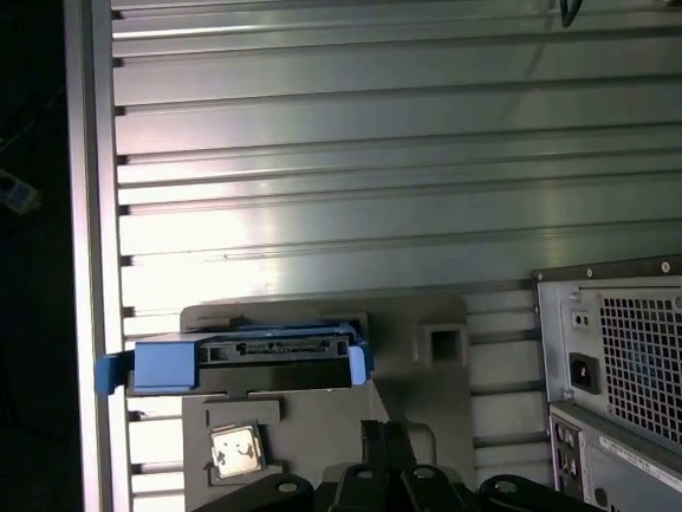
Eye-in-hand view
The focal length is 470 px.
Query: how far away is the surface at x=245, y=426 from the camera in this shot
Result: Around 33.7cm.
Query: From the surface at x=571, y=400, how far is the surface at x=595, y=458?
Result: Around 5.7cm.
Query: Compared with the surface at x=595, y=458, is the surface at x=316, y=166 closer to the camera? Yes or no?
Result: No.
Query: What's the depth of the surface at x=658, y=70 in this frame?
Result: Around 37.6cm.
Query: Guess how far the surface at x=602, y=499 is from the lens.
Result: Around 27.8cm.
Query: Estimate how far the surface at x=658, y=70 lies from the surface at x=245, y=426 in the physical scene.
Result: Around 43.3cm.
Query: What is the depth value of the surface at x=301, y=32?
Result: Around 37.9cm.
